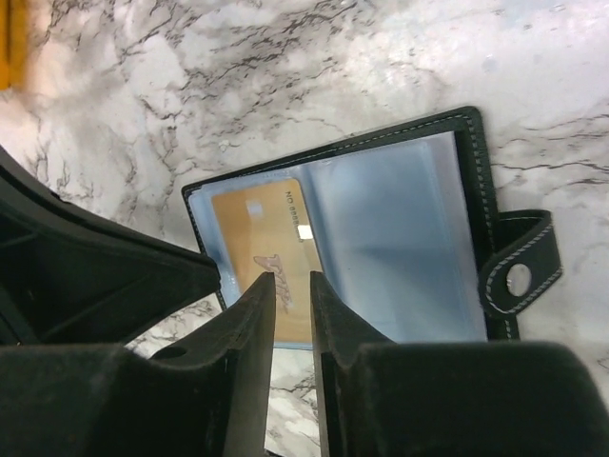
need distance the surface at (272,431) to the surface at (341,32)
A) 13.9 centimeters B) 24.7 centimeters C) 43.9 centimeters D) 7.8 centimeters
B
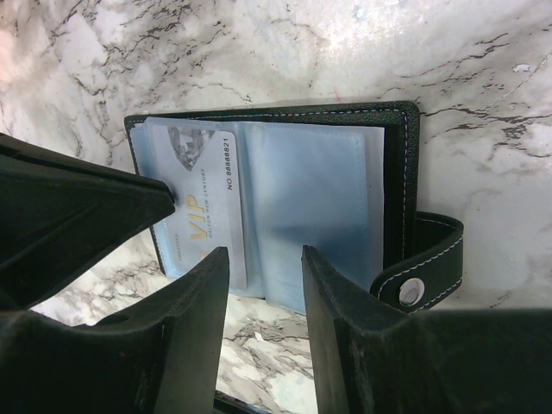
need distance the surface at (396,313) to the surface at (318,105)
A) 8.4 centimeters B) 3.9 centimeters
A
